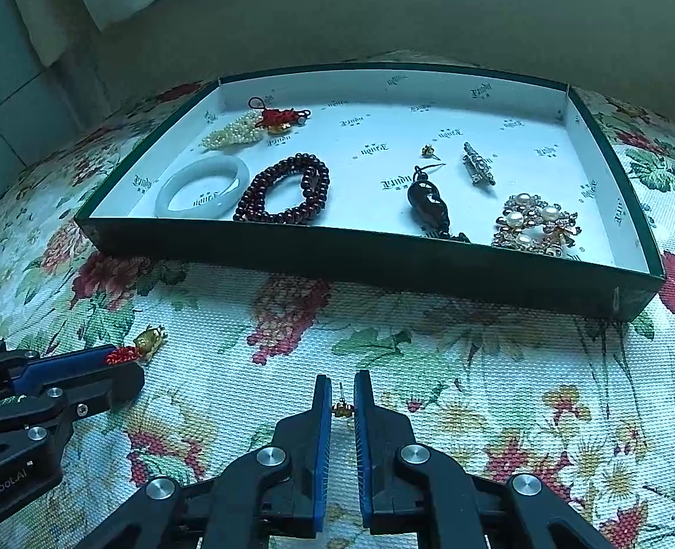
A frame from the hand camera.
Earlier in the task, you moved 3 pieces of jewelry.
Could you check which is nearer to the camera, point (291, 413) or point (231, 149)? Reply in plain English. -> Going with point (291, 413).
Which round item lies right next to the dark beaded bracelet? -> The pale bangle
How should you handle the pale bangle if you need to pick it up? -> Grip it gently and avoid dropping it, since it could chip or crack.
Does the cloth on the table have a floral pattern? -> Yes, the cloth is printed with flowers and leaves.
At what distance from the camera does point (614, 412) appear? Reply in plain English. -> Depth: 0.107 m.
how much further is point (608, 481) than point (304, 529) from the cam
Reply in plain English. -> It's 0.029 m farther away.
Which of the small gold stud earring seen at (342, 408) and point (362, 427) is at the front, depth-wise? Reply in plain English. -> point (362, 427)
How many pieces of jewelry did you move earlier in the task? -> 3 pieces
